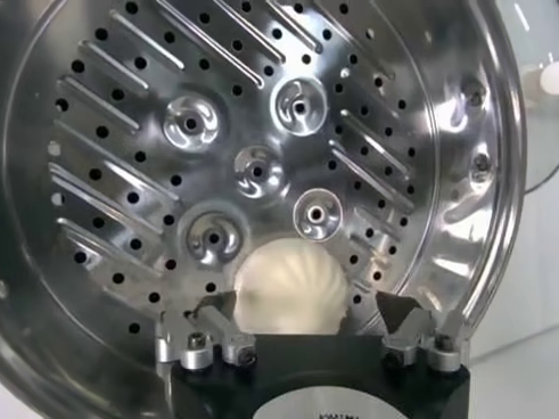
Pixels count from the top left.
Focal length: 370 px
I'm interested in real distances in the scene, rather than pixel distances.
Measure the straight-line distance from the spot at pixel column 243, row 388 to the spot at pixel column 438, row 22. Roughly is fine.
Roughly 9 inches

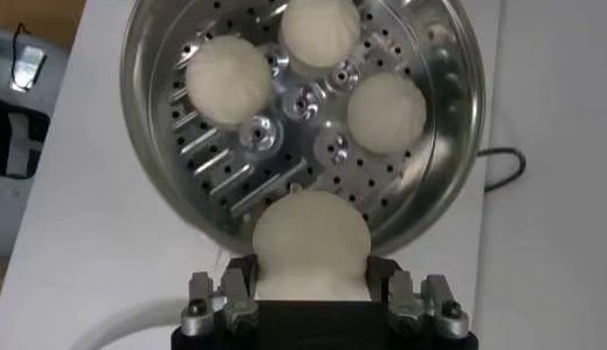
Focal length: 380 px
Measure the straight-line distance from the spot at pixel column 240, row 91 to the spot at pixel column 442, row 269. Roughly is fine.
Roughly 15 inches

